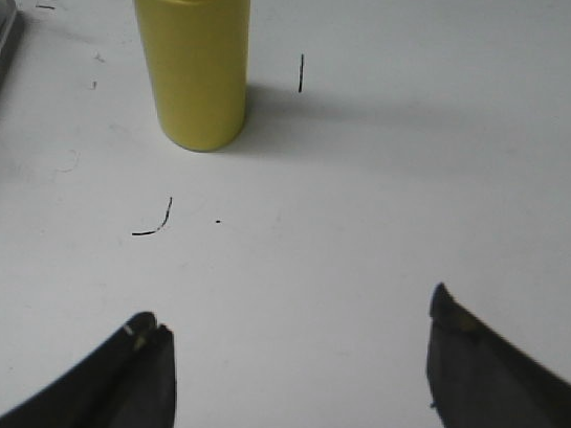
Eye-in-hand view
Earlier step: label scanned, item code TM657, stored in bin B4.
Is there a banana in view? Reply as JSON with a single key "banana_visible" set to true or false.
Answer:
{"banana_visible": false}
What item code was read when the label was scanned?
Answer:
TM657
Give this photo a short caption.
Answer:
Yellow cylinder on a pale, marked surface
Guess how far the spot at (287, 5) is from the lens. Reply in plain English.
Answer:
I'd estimate 44.2 centimeters.
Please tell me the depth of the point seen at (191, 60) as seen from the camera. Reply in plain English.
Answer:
It's about 28.6 centimeters away.
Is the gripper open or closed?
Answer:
It's open
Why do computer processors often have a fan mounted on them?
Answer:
The fan carries away heat so the processor doesn't overheat.
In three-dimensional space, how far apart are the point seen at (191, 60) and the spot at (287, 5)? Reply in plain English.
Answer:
They're about 19.0 centimeters apart.
